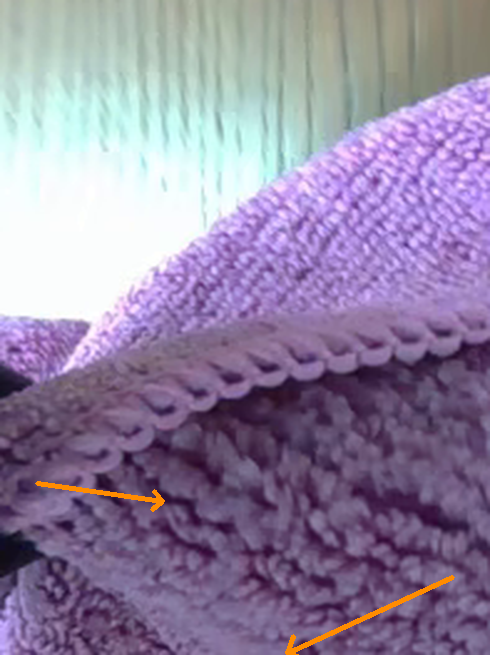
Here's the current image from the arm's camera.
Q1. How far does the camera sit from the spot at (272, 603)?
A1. 9.7 cm, roughly.

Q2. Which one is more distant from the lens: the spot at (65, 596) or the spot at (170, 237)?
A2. The spot at (170, 237) is further.

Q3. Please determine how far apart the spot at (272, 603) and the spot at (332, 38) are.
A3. 9.0 cm

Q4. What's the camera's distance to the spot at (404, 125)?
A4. Maybe 12.6 cm.

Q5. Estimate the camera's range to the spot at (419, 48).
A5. Somewhere near 13.1 cm.

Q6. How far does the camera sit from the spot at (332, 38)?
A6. I'd estimate 13.7 cm.

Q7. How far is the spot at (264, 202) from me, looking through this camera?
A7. Somewhere near 13.0 cm.

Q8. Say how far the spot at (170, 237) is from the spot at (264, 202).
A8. Just about 1.9 cm.

